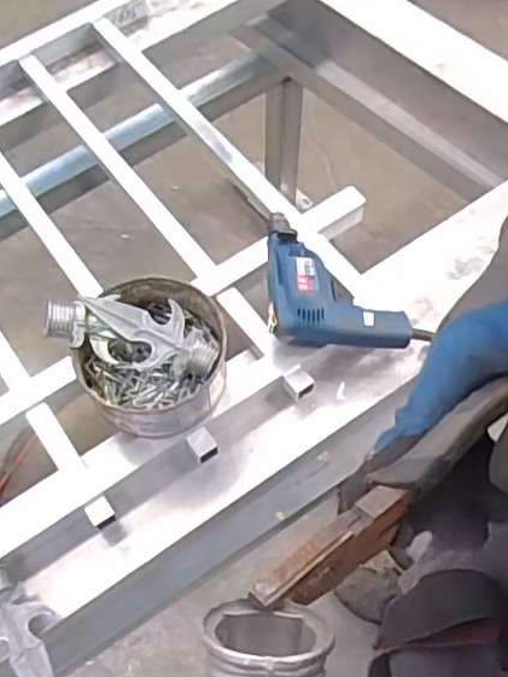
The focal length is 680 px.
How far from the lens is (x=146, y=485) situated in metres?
0.742

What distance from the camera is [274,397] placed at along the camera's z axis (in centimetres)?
79.6

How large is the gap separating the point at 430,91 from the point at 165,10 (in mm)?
452

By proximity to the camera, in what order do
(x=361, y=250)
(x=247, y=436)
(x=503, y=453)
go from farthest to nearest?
(x=361, y=250) → (x=247, y=436) → (x=503, y=453)

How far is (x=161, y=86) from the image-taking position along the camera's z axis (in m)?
1.013

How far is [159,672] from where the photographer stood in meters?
1.202

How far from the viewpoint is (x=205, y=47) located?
1324 millimetres

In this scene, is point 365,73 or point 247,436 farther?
point 365,73

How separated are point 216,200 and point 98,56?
2.147 ft

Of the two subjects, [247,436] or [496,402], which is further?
[247,436]

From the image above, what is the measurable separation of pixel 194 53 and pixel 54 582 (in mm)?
1025

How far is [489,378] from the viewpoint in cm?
29.3

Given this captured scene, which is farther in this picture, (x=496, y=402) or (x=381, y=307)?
(x=381, y=307)

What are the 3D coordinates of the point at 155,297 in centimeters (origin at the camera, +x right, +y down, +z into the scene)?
(-11.2, -4.6, 77.0)

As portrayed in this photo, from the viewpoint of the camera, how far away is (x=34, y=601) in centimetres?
66.1

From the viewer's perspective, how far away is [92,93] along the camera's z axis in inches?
44.56

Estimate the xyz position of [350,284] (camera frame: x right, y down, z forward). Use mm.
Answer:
(117, -65, 861)

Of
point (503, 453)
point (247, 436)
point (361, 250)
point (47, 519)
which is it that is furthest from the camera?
point (361, 250)

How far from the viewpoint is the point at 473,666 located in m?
0.384

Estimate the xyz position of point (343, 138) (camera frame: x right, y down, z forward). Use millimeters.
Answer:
(212, -480, 1718)

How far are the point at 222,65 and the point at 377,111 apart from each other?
1.080 ft

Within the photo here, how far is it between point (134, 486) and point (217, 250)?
3.735ft

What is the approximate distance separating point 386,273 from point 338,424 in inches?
8.15
